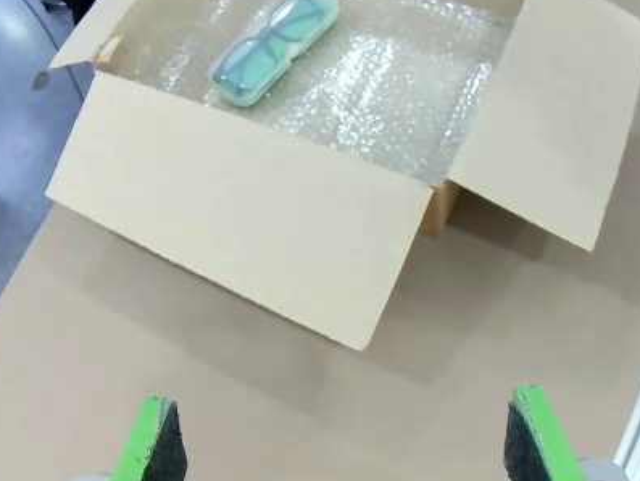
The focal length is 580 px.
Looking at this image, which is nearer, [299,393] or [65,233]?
[299,393]

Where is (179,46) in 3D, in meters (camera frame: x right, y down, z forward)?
(-0.156, -0.215, 0.614)

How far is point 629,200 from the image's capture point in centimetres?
48.4

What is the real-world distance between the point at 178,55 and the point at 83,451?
0.42m

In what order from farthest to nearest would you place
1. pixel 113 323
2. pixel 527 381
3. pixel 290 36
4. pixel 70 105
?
pixel 70 105 > pixel 290 36 > pixel 113 323 > pixel 527 381

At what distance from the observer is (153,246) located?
467 mm

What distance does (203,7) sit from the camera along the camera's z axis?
62.9 centimetres

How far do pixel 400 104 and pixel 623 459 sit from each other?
17.00 inches

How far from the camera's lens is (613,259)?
1.534 ft

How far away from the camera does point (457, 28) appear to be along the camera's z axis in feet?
1.88

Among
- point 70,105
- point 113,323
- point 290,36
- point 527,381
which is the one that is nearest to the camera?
point 527,381

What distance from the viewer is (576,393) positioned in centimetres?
43.4

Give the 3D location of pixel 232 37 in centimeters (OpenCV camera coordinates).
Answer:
(-9.8, -22.6, 62.3)

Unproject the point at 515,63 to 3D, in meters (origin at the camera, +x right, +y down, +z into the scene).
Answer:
(0.154, -0.141, 0.433)

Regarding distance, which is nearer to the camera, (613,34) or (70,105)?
(613,34)

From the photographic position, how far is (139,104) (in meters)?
0.49

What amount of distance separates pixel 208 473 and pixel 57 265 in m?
0.26

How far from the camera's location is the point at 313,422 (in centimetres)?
46.3

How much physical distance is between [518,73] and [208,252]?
0.28 m

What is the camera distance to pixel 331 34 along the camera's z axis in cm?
59.9

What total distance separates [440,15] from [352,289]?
33.6 cm

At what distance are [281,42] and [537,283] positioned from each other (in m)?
0.35
